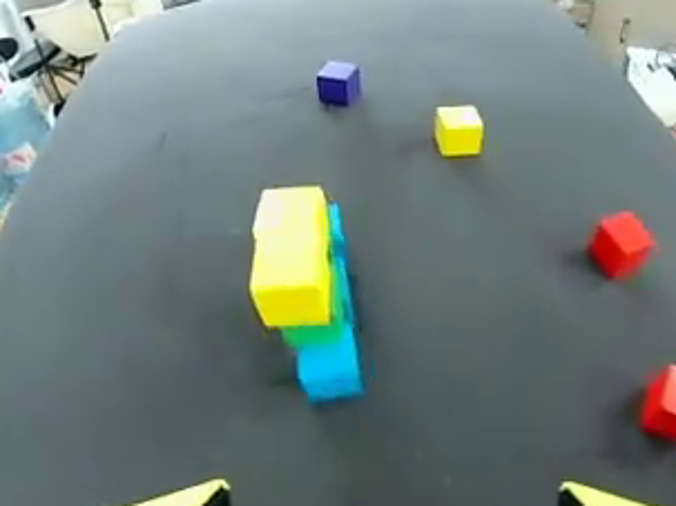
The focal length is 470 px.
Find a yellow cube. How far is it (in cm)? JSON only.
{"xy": [288, 264], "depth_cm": 19.8}
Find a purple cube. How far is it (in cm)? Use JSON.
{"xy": [338, 83], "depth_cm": 38.2}
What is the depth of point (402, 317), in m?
0.288
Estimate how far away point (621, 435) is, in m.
0.245
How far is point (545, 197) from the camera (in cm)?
34.2
